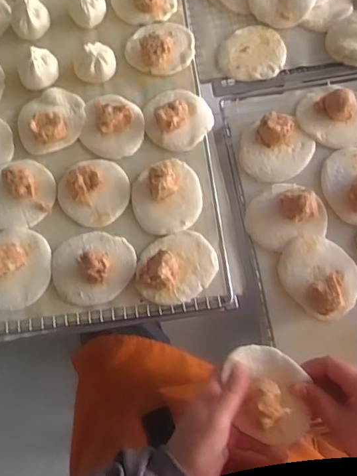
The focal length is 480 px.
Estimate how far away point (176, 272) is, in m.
0.547
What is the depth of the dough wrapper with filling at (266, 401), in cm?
46.8
